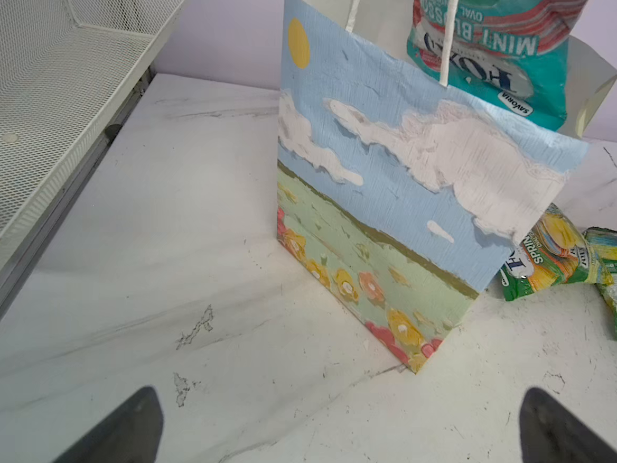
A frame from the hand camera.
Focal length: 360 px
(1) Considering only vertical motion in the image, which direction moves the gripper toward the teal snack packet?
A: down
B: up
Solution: B
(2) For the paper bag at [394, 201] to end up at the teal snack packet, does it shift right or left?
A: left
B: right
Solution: B
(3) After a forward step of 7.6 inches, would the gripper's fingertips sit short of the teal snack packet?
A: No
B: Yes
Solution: A
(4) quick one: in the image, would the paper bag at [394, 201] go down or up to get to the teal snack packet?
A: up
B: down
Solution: A
